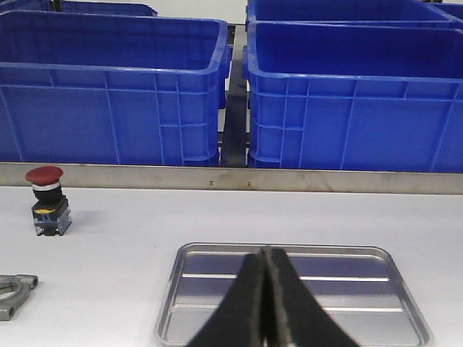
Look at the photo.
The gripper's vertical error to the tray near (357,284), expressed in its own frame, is 18 cm down.
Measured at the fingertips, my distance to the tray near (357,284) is 32 cm.
